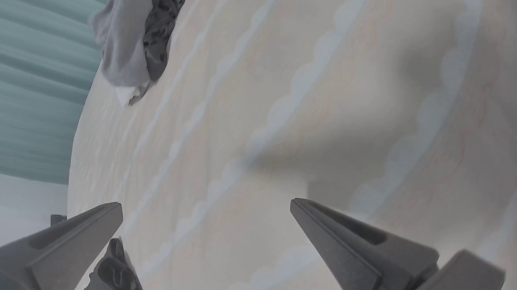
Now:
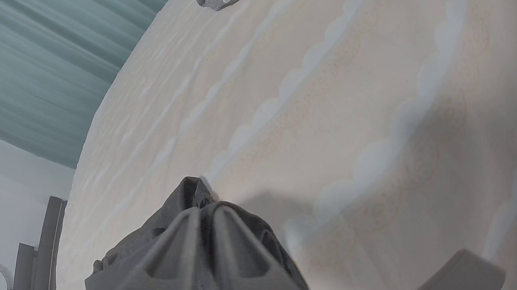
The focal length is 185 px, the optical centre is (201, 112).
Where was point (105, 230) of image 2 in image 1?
hidden
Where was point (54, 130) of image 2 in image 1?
[41, 155]
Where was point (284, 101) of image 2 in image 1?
[136, 215]
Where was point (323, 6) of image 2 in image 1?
[154, 159]
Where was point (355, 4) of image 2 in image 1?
[163, 170]
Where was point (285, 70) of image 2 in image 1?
[137, 197]
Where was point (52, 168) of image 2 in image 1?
[47, 188]
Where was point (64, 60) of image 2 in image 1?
[35, 91]
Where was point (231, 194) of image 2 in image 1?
[126, 250]
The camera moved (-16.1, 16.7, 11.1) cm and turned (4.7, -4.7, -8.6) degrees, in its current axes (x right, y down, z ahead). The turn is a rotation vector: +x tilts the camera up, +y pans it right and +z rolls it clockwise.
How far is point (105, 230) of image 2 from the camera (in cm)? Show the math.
Match in image 1: hidden, so can't triangulate
Depth by eye: about 28.2 cm
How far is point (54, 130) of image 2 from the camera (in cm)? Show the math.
Match in image 1: (41, 155)
Lens distortion: too large to triangulate
Depth by eye: about 175.4 cm
